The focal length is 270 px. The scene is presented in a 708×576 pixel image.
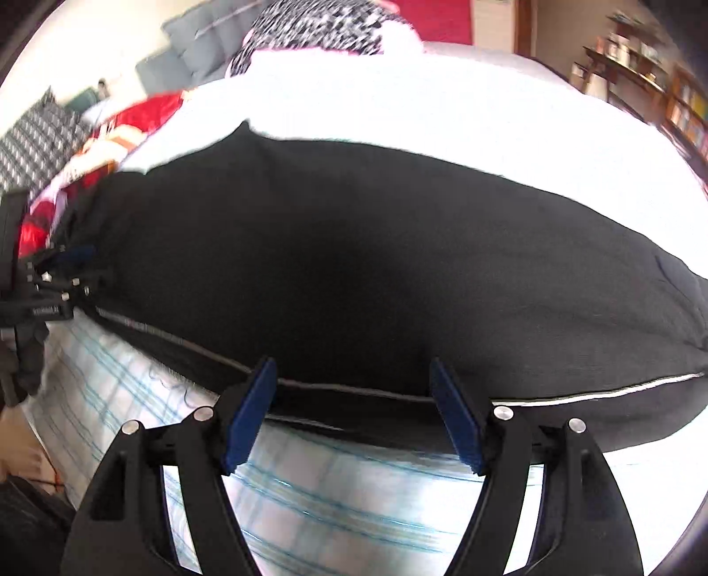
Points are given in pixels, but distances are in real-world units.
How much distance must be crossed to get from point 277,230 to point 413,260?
0.10m

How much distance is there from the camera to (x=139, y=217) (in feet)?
0.74

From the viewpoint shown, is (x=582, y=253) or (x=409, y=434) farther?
(x=582, y=253)

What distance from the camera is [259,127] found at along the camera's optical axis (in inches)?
12.98

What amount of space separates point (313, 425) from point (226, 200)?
20.0cm

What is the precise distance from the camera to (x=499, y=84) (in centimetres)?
31.8

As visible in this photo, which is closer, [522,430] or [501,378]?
[522,430]

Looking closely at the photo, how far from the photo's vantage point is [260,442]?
106 millimetres

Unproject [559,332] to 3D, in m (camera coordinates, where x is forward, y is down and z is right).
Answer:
(0.119, 0.024, 0.117)

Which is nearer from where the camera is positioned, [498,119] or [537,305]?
[537,305]

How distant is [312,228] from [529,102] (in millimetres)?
425

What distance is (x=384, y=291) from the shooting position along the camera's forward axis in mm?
152

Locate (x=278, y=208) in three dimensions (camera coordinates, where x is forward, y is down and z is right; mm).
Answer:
(200, -63, -56)

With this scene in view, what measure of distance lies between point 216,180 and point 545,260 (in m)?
0.29

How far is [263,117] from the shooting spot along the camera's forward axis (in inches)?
13.90

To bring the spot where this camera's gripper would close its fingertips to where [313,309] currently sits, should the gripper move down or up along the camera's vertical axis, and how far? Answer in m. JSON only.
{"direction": "up", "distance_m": 0.025}

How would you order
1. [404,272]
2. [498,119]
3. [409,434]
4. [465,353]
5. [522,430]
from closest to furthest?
[522,430]
[409,434]
[465,353]
[404,272]
[498,119]

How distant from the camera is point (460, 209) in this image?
173 millimetres

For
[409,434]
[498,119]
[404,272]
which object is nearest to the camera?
[409,434]

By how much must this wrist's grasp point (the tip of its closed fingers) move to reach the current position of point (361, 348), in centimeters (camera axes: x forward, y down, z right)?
(0.9, -0.6, 0.4)

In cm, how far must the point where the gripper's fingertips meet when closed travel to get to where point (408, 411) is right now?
3.5

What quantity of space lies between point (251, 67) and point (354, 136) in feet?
2.80

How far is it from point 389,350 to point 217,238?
15.6 centimetres

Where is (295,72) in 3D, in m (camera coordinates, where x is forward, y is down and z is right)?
(0.438, -0.470, -0.120)

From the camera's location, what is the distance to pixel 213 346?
0.15 m

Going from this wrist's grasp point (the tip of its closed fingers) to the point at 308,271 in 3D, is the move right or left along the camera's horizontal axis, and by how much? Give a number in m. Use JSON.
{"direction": "left", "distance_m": 0.028}

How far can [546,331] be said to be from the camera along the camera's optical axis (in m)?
0.12
